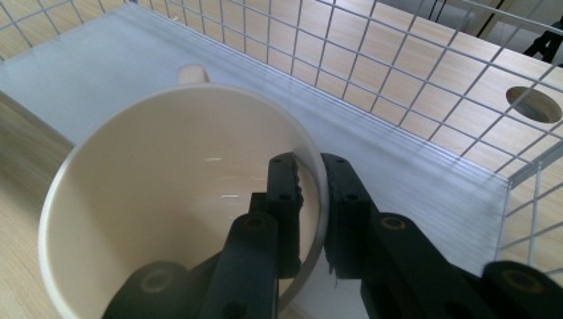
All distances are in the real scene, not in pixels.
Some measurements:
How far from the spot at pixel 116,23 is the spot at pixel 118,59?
About 2.4 inches.
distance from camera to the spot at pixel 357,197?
About 3.1 inches.
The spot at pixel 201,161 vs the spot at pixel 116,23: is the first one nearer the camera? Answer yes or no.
Yes.
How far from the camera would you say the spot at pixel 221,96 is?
About 5.2 inches.
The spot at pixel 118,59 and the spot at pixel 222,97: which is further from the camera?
The spot at pixel 118,59.
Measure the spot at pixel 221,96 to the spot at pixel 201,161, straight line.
About 2.2 inches.
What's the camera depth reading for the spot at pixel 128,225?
About 5.6 inches.
